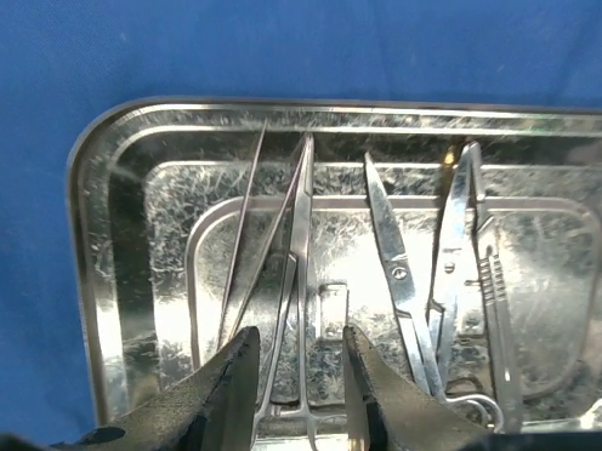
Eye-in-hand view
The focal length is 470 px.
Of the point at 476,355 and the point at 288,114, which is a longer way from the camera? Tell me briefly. That's the point at 476,355.
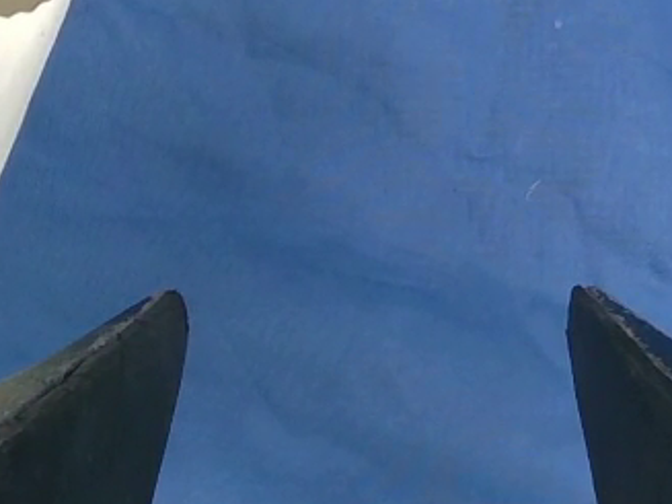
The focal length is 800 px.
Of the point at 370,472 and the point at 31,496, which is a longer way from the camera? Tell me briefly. That's the point at 370,472.
